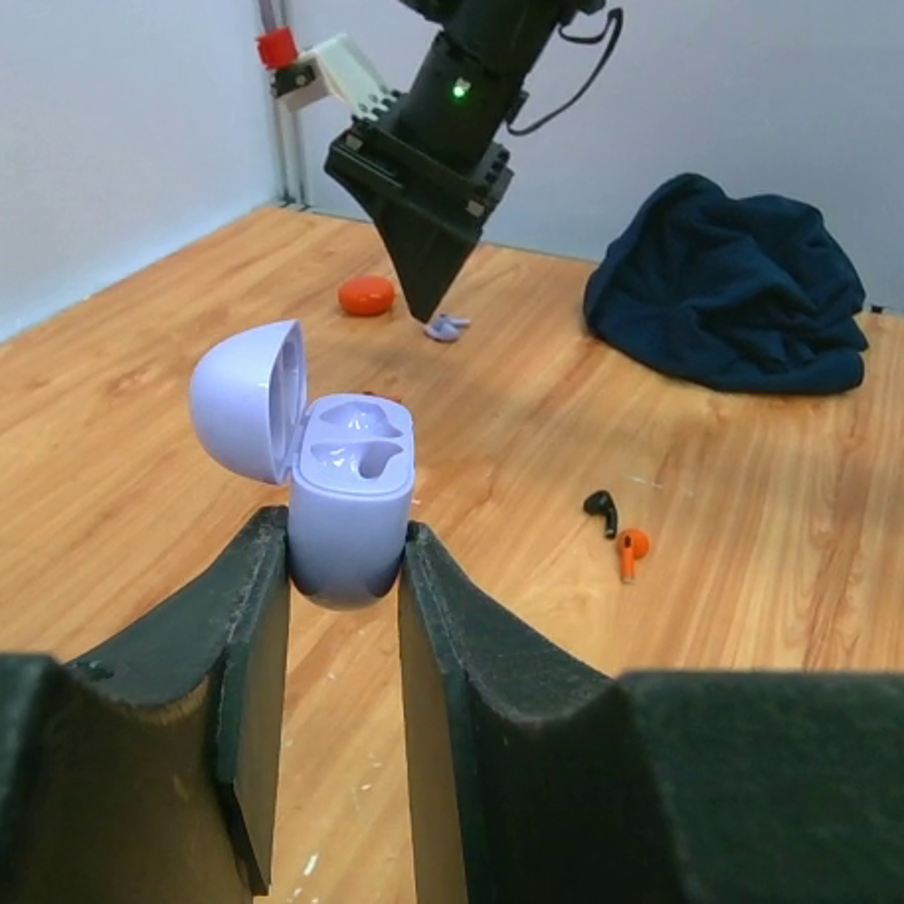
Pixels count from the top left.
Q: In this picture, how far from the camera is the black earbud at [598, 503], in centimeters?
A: 44.2
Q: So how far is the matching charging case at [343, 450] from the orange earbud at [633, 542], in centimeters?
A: 32.5
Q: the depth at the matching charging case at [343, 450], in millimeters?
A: 130
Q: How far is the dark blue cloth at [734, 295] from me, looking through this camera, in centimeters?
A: 52.4
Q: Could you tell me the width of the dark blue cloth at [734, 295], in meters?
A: 0.180
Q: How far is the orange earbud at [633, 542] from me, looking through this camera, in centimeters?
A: 41.1
